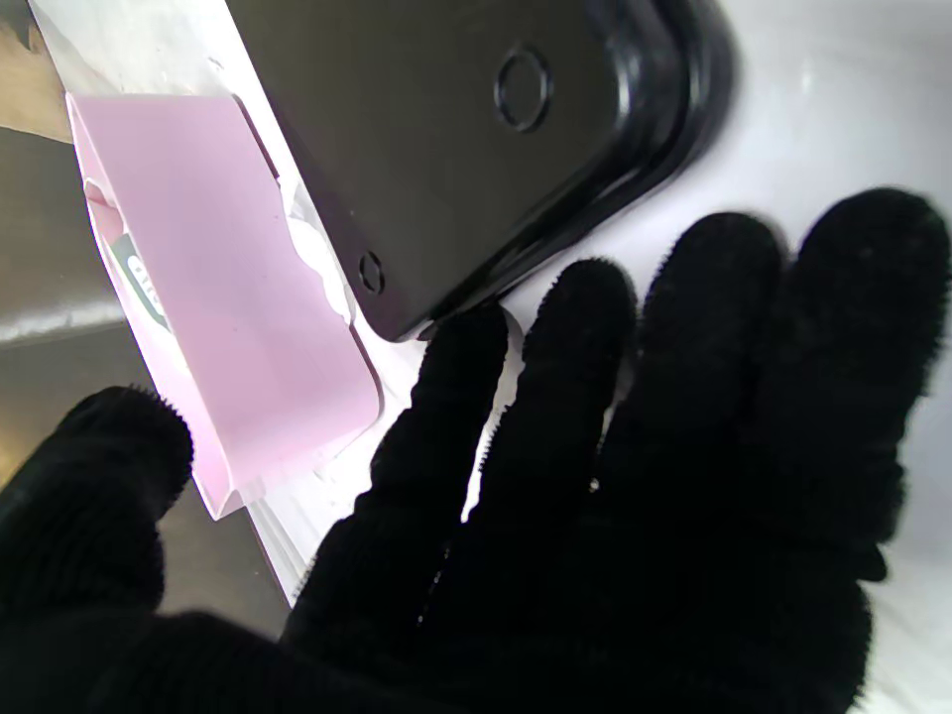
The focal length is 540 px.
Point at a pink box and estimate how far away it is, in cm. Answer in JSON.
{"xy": [252, 353], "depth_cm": 18.6}
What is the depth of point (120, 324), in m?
0.518
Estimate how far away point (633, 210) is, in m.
0.106
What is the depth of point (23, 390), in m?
0.455
